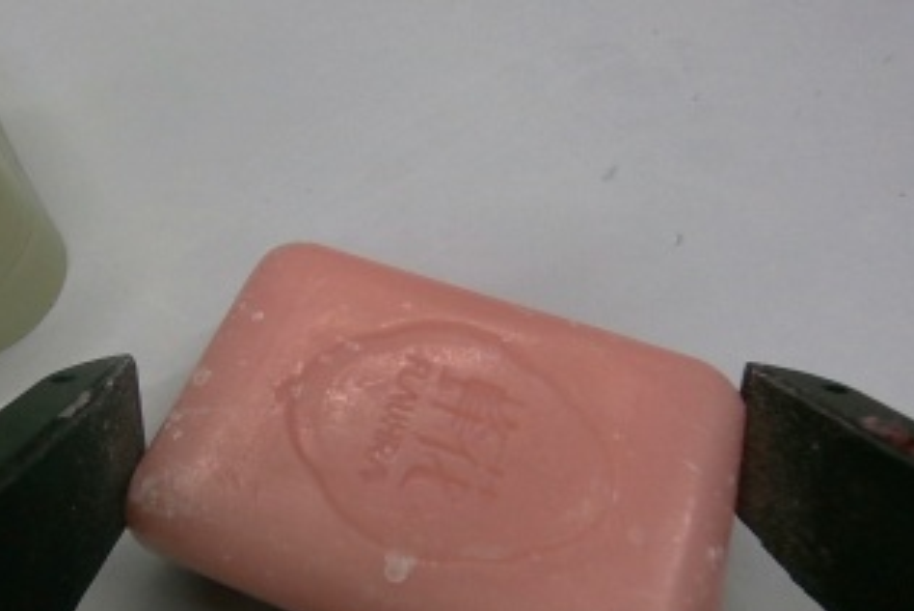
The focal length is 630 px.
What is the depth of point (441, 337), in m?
0.092
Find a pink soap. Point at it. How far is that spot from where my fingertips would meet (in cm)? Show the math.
Where the fingertips would meet: at (424, 389), depth ≈ 11.4 cm
Pink soap: at (441, 464), depth ≈ 7.6 cm
Ahead = object depth − fingertip depth = 7.6 − 11.4 = -3.8 cm
Right of the fingertips ≈ -0.1 cm
Down from the fingertips ≈ 0.7 cm
Total distance = √(ahead² + right² + down²) = √((-3.8)² + (-0.1)² + 0.7²) = 3.9 cm
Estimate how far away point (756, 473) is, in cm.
8.2
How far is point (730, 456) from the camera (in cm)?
7.8
